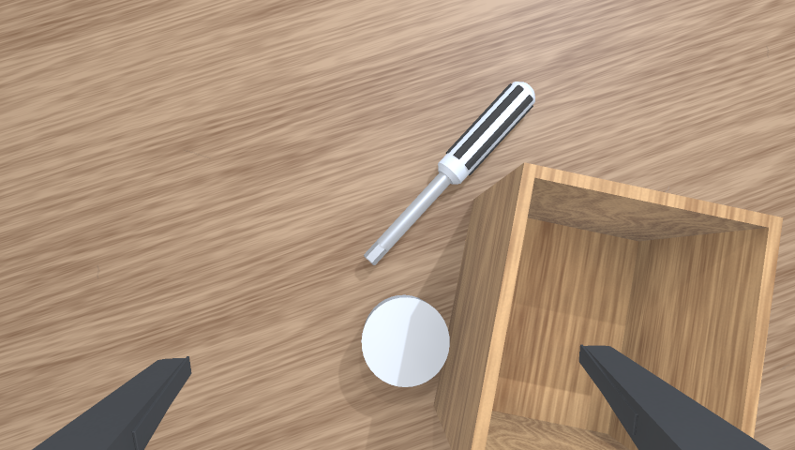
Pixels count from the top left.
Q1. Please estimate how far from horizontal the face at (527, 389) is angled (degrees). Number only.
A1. 0

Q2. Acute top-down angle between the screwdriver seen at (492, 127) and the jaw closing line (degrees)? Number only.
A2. 46

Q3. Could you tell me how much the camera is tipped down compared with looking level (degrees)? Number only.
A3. 84

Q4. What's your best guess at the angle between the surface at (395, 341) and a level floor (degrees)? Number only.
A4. 0

